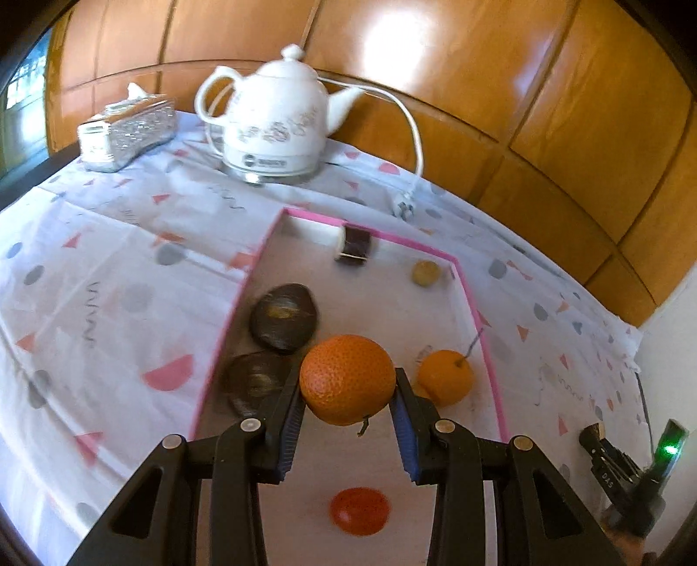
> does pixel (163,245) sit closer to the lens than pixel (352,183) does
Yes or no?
yes
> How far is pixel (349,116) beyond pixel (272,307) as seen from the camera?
22 centimeters more distance.
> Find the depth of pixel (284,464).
Roughly 7 centimeters from the viewpoint.
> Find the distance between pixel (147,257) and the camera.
19 centimeters.
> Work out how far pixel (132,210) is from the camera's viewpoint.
The camera is 22 centimeters from pixel (132,210).
